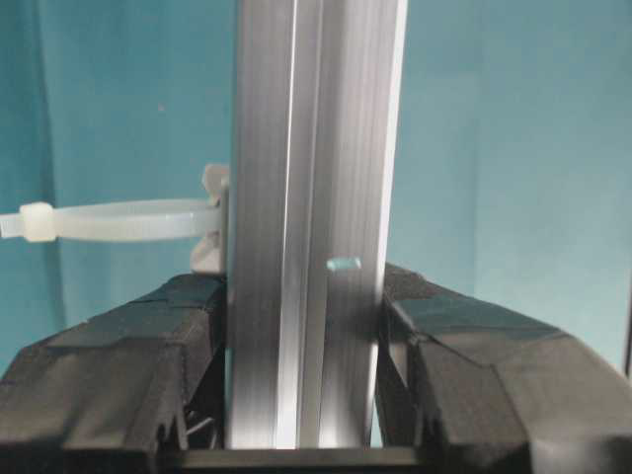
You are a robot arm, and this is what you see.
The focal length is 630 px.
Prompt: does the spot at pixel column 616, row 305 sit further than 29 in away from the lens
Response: No.

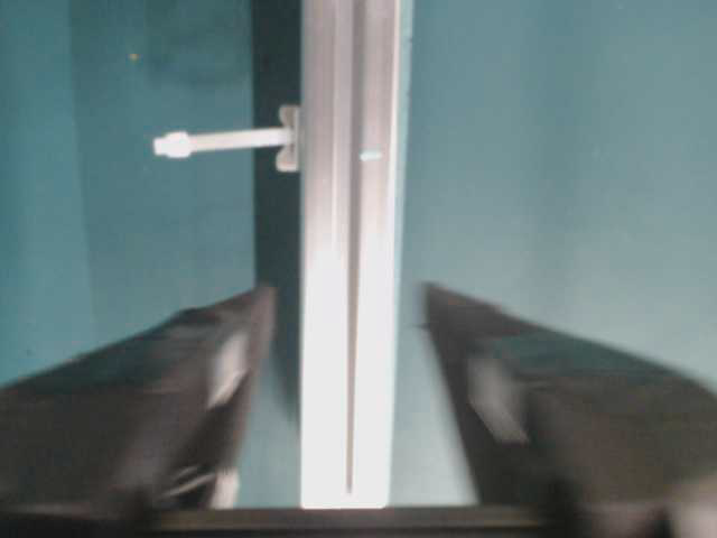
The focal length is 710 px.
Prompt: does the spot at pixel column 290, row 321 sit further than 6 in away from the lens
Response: Yes.

